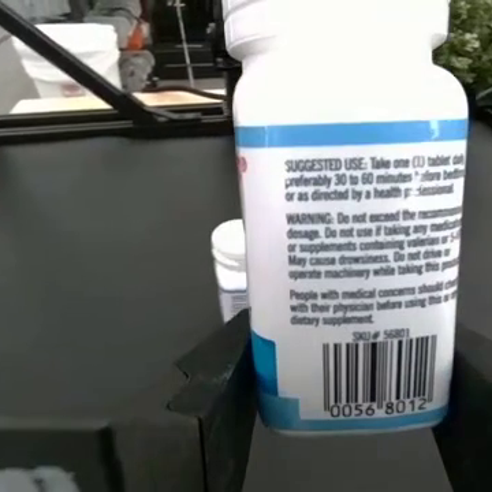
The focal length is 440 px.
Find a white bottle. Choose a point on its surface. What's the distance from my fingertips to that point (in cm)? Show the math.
Where the fingertips would meet: at (334, 323), depth ≈ 10.9 cm
White bottle: at (351, 111), depth ≈ 6.7 cm
Ahead = object depth - fingertip depth = 6.7 - 10.9 = -4.2 cm
Right of the fingertips ≈ -0.1 cm
Down from the fingertips ≈ -3.9 cm
Total distance = sqrt(ahead^2 + right^2 + down^2) = sqrt((-4.2)^2 + (-0.1)^2 + (-3.9)^2) = 5.7 cm
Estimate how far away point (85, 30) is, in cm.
203.0
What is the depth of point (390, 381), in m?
0.077
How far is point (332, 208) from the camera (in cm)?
7.0
